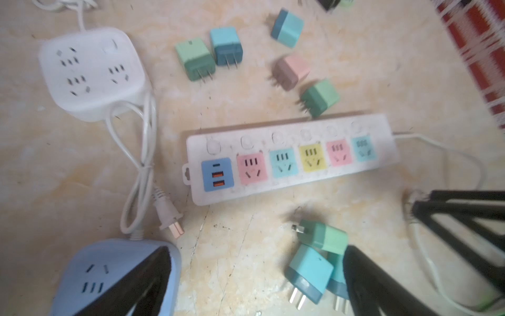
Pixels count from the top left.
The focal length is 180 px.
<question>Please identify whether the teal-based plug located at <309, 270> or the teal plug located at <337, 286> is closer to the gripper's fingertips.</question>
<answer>The teal-based plug</answer>
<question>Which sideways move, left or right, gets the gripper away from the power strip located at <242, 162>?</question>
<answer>Right</answer>
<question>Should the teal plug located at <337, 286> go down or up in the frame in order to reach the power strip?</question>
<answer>Up</answer>
